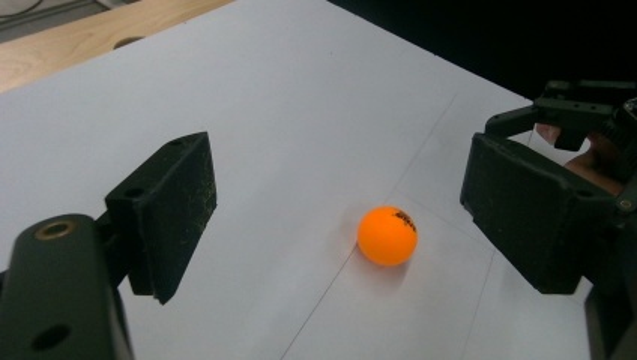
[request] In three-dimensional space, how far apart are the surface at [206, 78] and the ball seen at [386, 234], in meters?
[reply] about 0.23m
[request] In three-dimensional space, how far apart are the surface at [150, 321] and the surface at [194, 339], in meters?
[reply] about 0.03m
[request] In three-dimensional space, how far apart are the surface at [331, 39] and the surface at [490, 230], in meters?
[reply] about 0.37m
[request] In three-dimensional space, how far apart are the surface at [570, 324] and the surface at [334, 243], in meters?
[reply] about 0.18m
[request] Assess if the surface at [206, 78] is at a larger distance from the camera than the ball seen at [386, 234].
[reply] yes
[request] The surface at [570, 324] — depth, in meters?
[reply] about 0.23m
